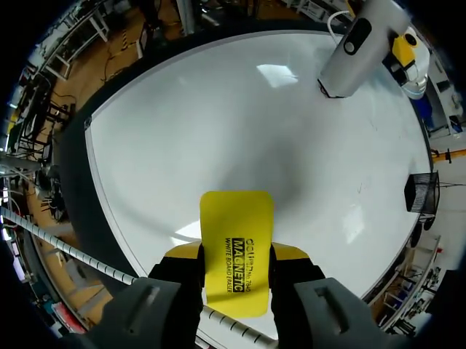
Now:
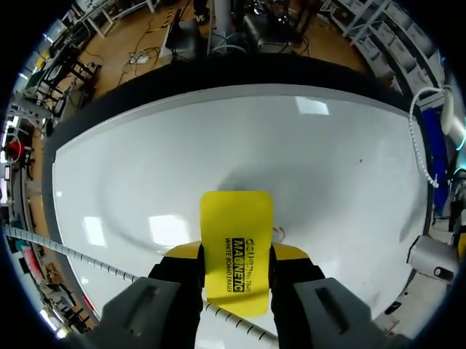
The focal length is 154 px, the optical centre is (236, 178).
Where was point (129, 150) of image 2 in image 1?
[220, 59]
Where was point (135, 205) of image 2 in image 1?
[240, 85]
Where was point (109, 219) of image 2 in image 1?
[211, 109]
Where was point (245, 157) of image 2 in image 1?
[295, 55]
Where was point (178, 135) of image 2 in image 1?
[254, 48]
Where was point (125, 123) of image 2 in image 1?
[205, 49]
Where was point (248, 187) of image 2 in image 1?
[304, 66]
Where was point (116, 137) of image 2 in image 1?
[200, 57]
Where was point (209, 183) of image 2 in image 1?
[285, 65]
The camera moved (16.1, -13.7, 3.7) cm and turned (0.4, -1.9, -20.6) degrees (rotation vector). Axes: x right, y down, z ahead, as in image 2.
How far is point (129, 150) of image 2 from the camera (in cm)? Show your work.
In image 1: (220, 59)
Lens distortion: too large to triangulate
Depth ≈ 13.8 cm
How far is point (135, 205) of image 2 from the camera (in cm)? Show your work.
In image 1: (240, 85)
Lens distortion: too large to triangulate
Depth ≈ 13.6 cm
